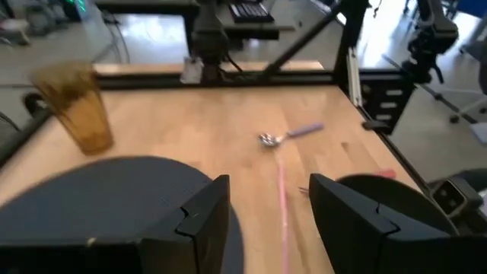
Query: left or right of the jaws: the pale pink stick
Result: right
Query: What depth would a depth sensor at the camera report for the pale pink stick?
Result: 38.9 cm
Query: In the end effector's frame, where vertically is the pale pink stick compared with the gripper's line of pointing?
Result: down: 17.1 cm
